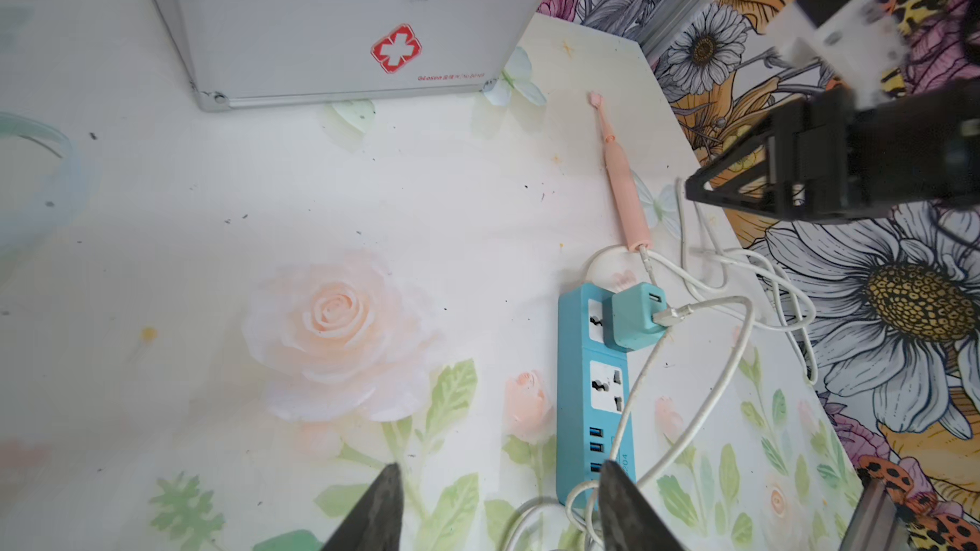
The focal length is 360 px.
The silver first-aid case at (335, 36) is the goal: which vertical direction on screen gets the blue power strip there?
A: down B: up
Answer:
B
Is the gripper located left or right of the silver first-aid case at (335, 36) in the camera view?
A: left B: right
Answer:
B
Determine whether the gripper fingers lie to the left or right of the blue power strip in image coordinates.
A: left B: right
Answer:
A
Relative to the teal adapter at (636, 314), how far left/right, up/down and forward/back is the blue power strip at (592, 393), using the camera's directions?
A: right: 3.4 cm; down: 5.7 cm; back: 0.1 cm B: left: 3.4 cm; down: 5.7 cm; back: 0.1 cm C: left: 3.4 cm; up: 5.7 cm; back: 0.1 cm D: right: 3.4 cm; up: 5.7 cm; back: 0.1 cm
Answer:
B
